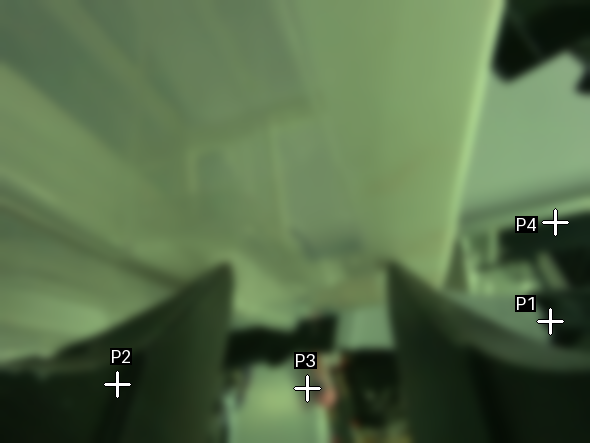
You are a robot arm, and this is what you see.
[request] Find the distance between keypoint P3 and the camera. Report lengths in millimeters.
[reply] 765
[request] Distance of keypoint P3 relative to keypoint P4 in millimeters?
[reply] 625
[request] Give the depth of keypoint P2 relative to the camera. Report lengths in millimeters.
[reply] 63
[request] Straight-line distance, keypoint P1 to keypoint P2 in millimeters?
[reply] 401
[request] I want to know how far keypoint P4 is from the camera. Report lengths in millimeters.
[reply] 824
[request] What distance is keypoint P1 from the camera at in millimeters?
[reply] 356
